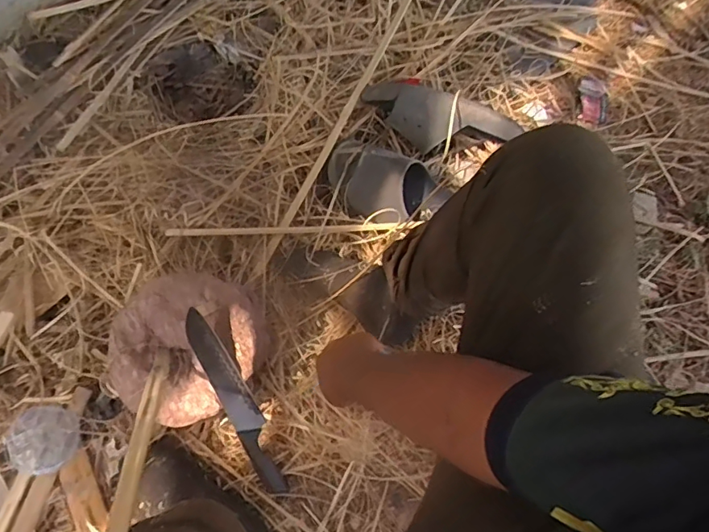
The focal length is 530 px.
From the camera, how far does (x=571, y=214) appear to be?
0.417 meters

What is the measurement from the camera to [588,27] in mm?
1058

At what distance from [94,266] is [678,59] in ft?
3.637

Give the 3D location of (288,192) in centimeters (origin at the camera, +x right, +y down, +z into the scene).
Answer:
(-11.2, -12.4, 89.3)

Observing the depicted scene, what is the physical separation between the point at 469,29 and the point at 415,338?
2.022 feet

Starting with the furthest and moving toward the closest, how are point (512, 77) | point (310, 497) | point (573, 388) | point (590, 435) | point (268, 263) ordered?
point (512, 77) → point (268, 263) → point (310, 497) → point (573, 388) → point (590, 435)

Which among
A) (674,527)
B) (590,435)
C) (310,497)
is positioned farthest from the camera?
(310,497)

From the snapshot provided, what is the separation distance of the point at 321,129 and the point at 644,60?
0.623 metres

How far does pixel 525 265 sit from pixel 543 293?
2.6 cm

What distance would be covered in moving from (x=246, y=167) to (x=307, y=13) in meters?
0.365

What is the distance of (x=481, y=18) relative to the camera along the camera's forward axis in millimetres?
1039

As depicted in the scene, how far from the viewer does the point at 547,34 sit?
103.9 cm

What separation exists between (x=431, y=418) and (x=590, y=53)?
2.983 feet

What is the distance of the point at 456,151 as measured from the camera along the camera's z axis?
3.104 feet

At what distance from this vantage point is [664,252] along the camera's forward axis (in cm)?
88.1

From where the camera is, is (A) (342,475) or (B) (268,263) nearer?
(A) (342,475)

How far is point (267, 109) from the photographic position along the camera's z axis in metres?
0.904

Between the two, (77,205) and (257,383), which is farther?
(77,205)

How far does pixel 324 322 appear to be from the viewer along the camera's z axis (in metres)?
0.860

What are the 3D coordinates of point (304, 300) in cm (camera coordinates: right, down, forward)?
(-8.2, 5.6, 86.8)

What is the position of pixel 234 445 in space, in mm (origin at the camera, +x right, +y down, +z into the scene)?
(-178, 265, 784)

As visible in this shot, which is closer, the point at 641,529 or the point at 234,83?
the point at 641,529

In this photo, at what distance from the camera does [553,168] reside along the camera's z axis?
428 millimetres
